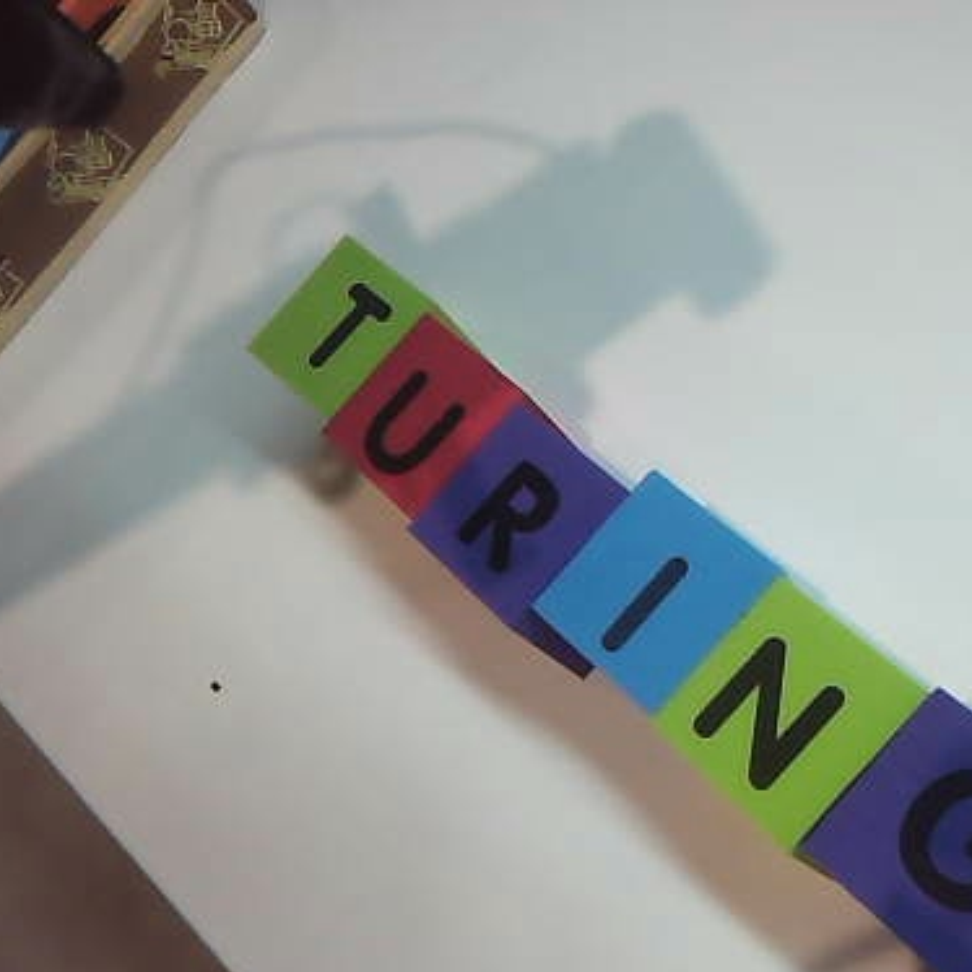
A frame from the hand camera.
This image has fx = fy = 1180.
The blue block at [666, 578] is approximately 49 mm in width.
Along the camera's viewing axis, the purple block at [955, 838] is 262 mm out.
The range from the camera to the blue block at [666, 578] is 309 mm.
